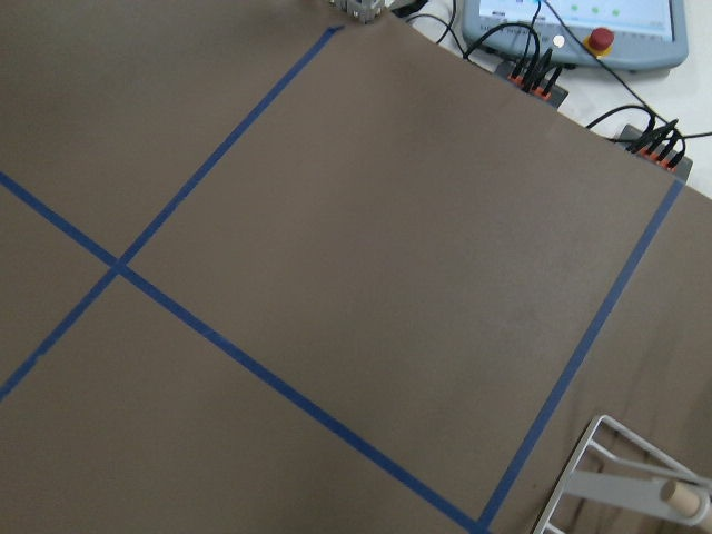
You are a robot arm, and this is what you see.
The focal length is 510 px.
Q: Between the surface at (220, 217) and the surface at (18, 330), how far is it?
a) 0.09 meters b) 0.20 meters
A: b)
Q: Between the surface at (653, 431) and the surface at (60, 423), how far is it?
a) 0.18 meters b) 0.30 meters c) 0.51 meters
A: c)
Q: Between the surface at (142, 476) and the surface at (106, 256), how far is it?
a) 0.08 meters b) 0.13 meters c) 0.20 meters
A: c)
Q: How far is the surface at (106, 256) from where the picture was taken?
a) 0.74 meters b) 0.48 meters
A: b)
Q: What's the camera's distance to the surface at (220, 217)?
a) 0.34 meters b) 0.50 meters
A: b)
Q: What's the depth to the surface at (244, 193)?
a) 0.90 meters b) 1.60 meters c) 0.29 meters d) 0.51 meters
A: d)
Q: is the surface at (60, 423) closer than 0.9 meters to the camera
a) No b) Yes
A: b)
